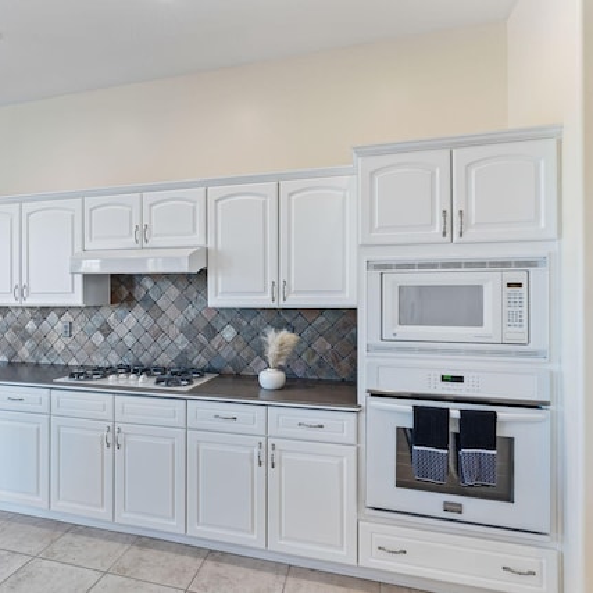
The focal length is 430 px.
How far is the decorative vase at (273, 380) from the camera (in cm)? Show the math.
Edges: (258, 378), (286, 378)
Real size ≈ 17.1 cm
Size in the image = 286 - 258 = 28 px
Distance from the camera = focal length · real size / size in the image = 430 · 17.1 / 28 = 262.6 cm
